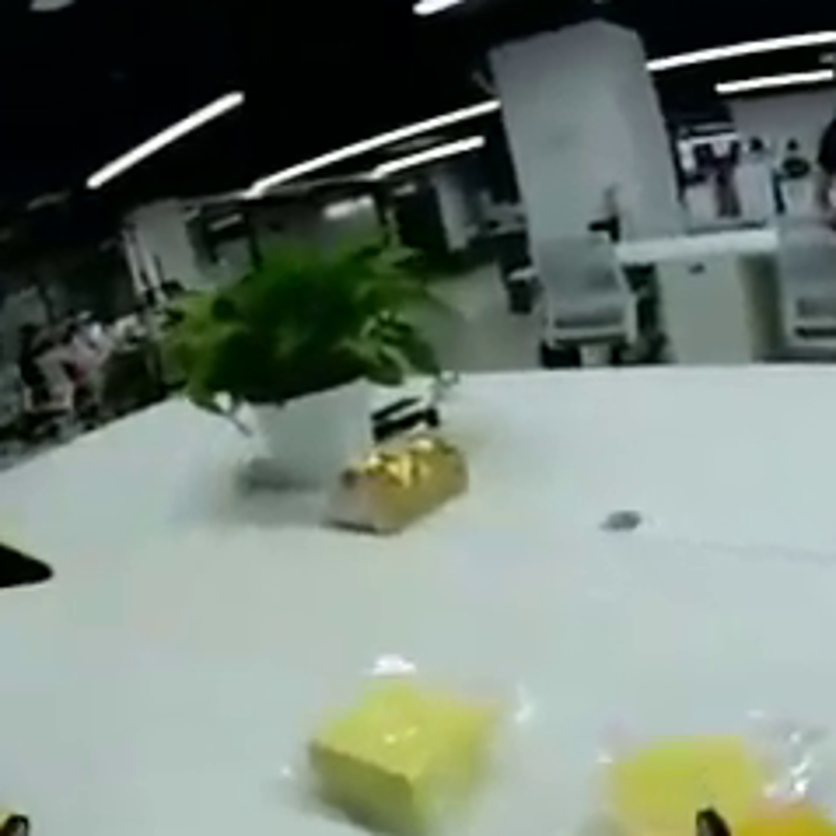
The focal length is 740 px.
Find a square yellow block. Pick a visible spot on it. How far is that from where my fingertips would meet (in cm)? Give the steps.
Where the fingertips would meet: pixel (424, 801), depth ~ 12.8 cm
Square yellow block: pixel (400, 757), depth ~ 37.7 cm
Forward = object depth - fingertip depth = 37.7 - 12.8 = 24.9 cm
Right of the fingertips ~ 0.9 cm
Down from the fingertips ~ 8.1 cm
Straight-line distance = sqrt(forward**2 + right**2 + down**2) = sqrt(24.9**2 + 0.9**2 + 8.1**2) = 26.2 cm
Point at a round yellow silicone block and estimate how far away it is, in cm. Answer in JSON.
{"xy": [662, 781], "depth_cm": 30.8}
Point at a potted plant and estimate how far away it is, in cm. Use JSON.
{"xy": [292, 344], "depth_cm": 85.9}
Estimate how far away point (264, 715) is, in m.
0.521
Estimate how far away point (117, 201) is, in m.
5.173
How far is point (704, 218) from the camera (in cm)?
490.4
